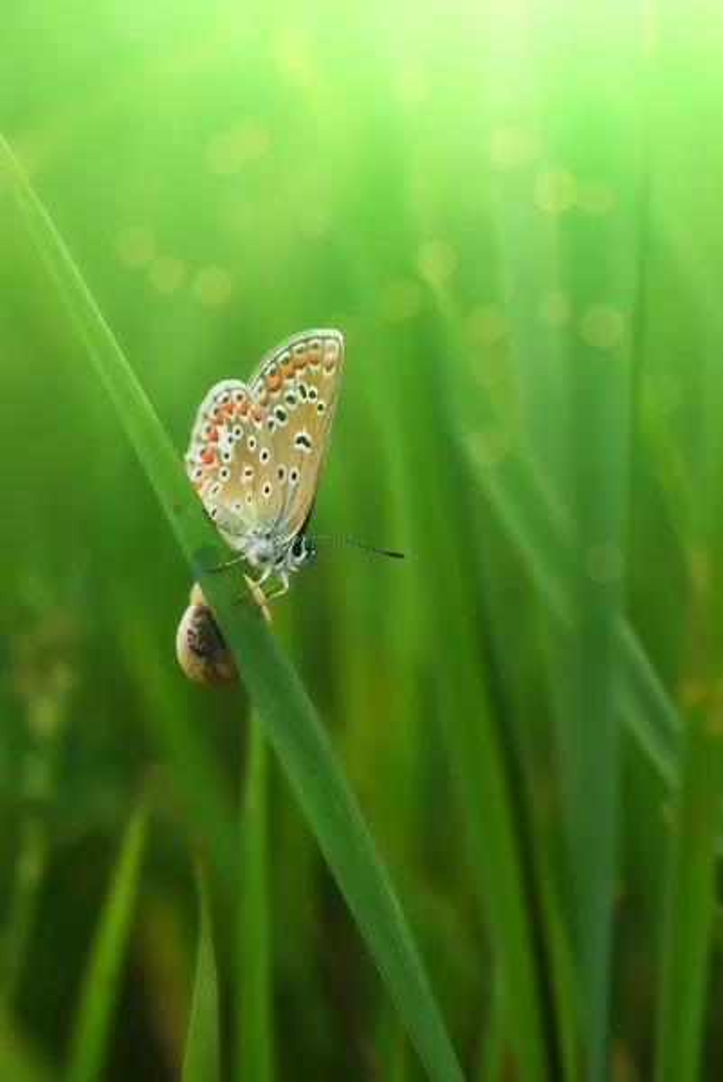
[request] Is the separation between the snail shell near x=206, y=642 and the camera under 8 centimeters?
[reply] No
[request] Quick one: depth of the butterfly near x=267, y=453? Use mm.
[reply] 128 millimeters
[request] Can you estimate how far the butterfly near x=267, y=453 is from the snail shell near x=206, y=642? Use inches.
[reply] 0.6 inches
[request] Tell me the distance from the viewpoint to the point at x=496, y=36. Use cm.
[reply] 14.1 centimeters
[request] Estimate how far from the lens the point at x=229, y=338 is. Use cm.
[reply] 16.6 centimeters
